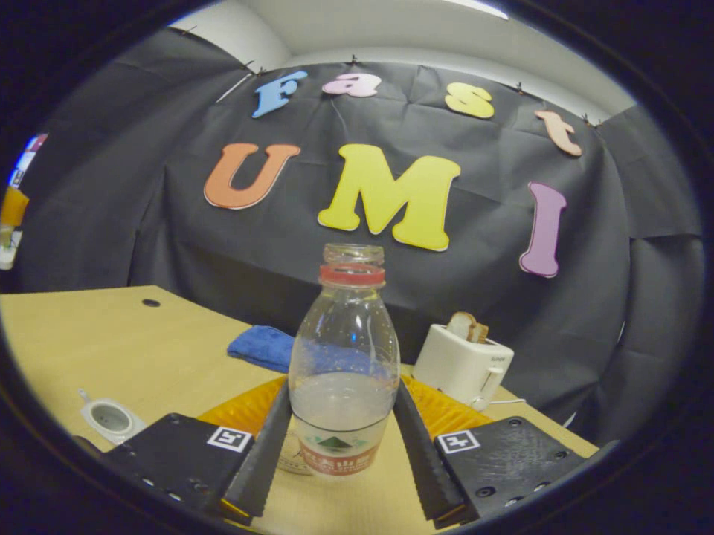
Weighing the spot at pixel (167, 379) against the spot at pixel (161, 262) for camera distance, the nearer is the spot at pixel (167, 379).
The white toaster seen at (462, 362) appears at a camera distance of 374 mm.
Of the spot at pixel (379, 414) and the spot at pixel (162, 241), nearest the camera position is the spot at pixel (379, 414).
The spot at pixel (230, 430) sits 60 mm from the camera.
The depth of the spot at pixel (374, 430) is 104 mm.
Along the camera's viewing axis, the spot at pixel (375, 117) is 661 mm out.
